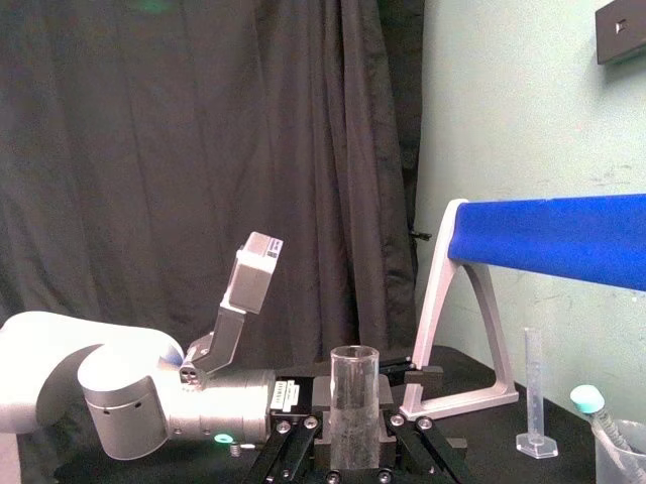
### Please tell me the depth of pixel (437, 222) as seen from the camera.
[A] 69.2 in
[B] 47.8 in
[B]

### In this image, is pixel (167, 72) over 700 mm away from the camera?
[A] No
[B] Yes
[B]

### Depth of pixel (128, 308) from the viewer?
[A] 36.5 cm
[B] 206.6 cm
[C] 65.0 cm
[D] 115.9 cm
[D]

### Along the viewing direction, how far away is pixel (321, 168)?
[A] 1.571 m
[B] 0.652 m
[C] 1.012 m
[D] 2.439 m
[C]

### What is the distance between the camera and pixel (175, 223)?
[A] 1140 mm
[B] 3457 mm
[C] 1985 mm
[A]

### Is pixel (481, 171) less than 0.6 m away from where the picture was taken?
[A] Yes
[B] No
[B]

